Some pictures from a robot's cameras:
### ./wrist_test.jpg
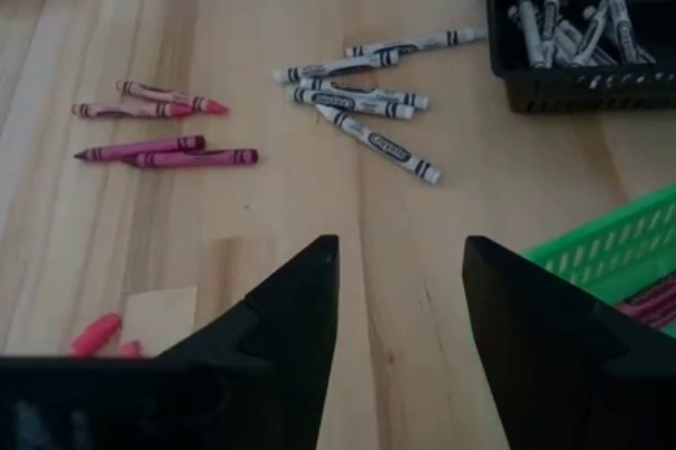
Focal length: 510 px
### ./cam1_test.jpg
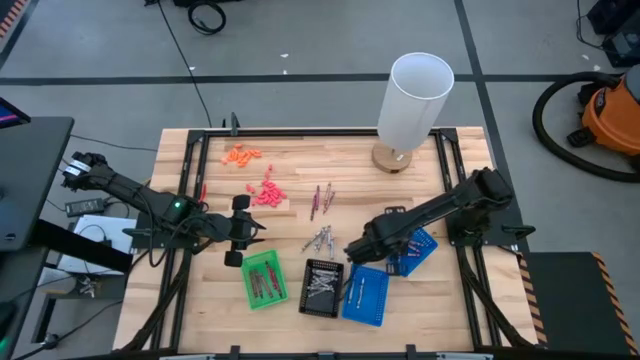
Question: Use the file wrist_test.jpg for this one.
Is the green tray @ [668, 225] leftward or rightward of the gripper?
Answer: Right.

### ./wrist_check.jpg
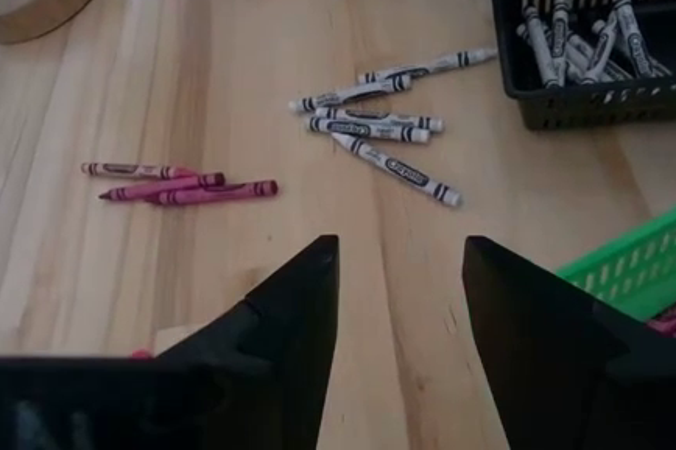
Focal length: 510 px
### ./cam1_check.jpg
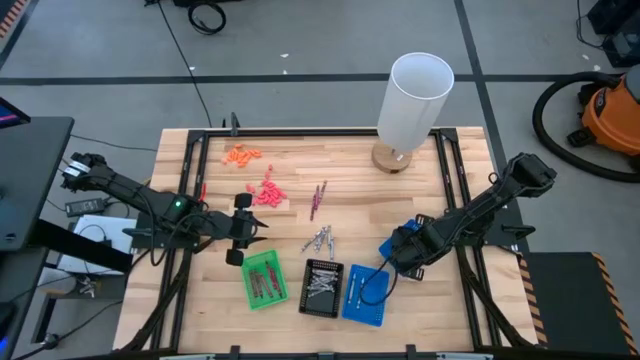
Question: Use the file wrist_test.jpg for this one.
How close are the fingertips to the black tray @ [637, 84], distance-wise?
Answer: Roughly 19.7 cm.

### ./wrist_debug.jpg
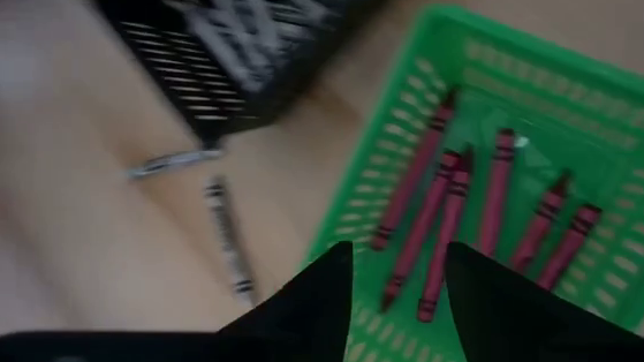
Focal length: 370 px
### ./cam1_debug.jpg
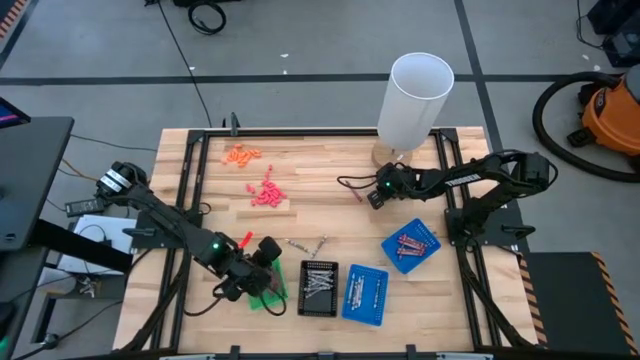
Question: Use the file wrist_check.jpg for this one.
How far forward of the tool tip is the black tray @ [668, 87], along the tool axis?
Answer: Roughly 14.0 cm.

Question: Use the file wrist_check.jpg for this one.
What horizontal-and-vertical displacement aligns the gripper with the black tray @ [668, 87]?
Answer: 13.5 cm right; 1.3 cm up.

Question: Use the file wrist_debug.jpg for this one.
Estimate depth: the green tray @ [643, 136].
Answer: Roughly 14.4 cm.

